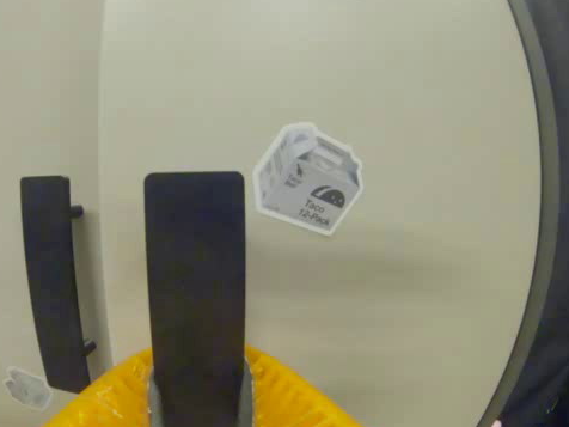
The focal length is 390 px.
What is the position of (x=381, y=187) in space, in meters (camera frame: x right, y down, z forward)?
(0.043, -0.012, 0.163)

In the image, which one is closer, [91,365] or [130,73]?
[130,73]

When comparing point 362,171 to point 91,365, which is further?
point 91,365

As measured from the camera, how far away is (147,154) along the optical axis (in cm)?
14.9

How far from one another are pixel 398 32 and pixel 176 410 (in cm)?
19.9

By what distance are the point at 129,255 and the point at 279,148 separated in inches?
3.18

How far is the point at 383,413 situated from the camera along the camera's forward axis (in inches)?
7.11

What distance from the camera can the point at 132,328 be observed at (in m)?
0.157

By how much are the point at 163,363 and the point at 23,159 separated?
0.174 m

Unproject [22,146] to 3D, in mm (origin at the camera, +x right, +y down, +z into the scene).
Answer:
(-159, -47, 193)

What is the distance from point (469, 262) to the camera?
0.173 m

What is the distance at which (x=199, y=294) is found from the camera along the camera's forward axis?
113mm

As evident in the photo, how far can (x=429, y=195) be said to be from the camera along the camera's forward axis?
0.167 metres

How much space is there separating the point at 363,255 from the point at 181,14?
0.473 feet

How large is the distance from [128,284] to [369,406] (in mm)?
144

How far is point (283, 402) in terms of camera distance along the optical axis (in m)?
0.100

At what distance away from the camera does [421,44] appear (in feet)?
0.519

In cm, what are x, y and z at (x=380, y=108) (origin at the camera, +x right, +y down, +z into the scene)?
(4.4, -5.1, 16.0)

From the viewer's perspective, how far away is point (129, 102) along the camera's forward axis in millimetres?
146

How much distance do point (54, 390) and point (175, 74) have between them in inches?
10.25
